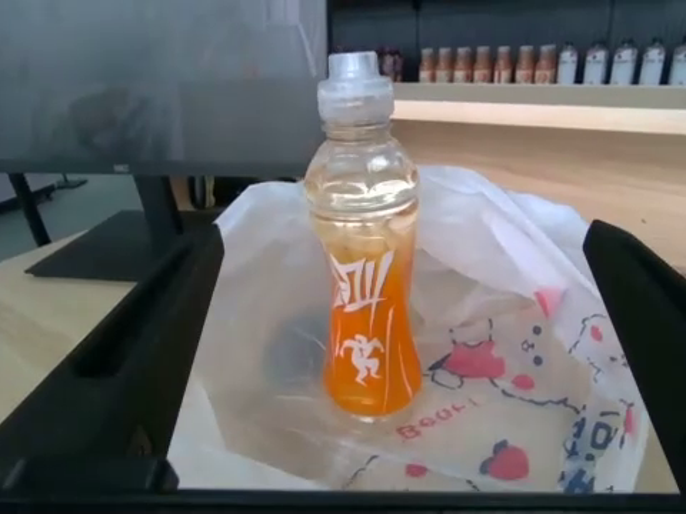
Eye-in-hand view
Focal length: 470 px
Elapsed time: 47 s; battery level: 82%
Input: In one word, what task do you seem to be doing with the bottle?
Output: Grasping
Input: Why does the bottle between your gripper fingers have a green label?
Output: Its label isn't green; it is orange with white markings.
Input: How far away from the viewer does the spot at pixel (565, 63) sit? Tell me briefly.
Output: I'd estimate 151.5 centimetres.
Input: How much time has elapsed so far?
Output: So far, 47 seconds have elapsed.
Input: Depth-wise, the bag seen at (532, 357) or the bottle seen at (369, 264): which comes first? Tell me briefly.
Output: The bottle is nearer.
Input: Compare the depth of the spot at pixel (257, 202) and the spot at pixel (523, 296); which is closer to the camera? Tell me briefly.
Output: The closer one is the spot at pixel (257, 202).
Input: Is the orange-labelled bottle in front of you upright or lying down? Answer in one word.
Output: Upright
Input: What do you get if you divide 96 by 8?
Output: Dividing 96 by 8 gives 12.
